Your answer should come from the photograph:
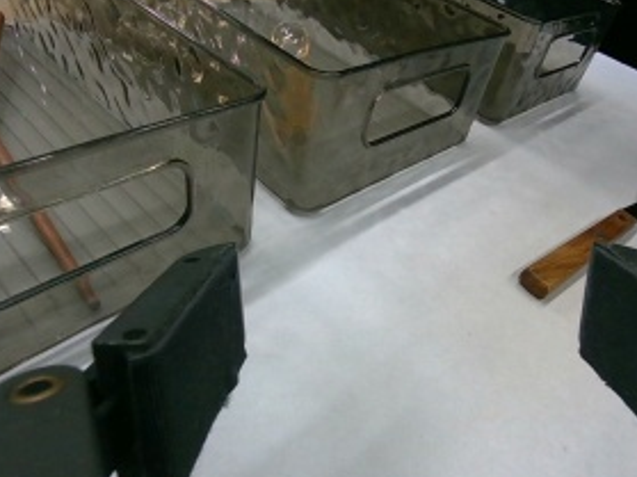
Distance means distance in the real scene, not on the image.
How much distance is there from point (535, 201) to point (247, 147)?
0.615 feet

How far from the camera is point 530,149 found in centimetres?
33.7

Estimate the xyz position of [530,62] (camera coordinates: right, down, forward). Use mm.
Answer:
(145, -121, 324)

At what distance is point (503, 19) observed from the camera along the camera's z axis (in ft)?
1.02

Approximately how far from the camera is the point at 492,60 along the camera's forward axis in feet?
0.92

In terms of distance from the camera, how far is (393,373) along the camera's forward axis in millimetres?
191

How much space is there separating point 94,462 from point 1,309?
124 mm

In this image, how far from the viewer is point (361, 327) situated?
0.673 ft

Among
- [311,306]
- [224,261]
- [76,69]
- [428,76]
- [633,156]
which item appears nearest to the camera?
[224,261]

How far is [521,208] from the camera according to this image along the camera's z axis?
0.925 feet

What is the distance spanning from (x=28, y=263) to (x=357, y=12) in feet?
0.90

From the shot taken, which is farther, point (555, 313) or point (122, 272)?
point (555, 313)

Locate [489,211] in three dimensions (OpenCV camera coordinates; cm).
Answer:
(9.9, -1.6, 27.7)

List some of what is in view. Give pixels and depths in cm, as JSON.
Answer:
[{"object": "fork", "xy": [610, 229], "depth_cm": 25.9}]

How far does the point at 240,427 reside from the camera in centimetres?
16.9

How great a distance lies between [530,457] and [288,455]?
0.283 feet

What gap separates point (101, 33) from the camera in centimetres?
26.0

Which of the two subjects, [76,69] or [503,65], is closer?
[76,69]
